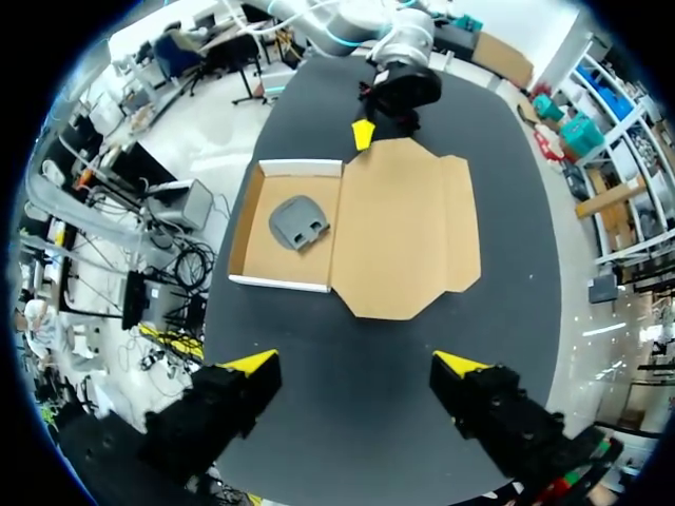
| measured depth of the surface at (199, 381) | 0.062 meters |
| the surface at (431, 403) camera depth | 0.288 meters |
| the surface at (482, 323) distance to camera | 0.314 meters |
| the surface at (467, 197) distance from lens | 0.253 meters |
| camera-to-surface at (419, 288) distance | 0.247 meters |
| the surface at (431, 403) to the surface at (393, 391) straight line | 0.070 meters |
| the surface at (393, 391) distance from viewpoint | 0.291 meters |
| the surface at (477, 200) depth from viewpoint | 0.358 meters |
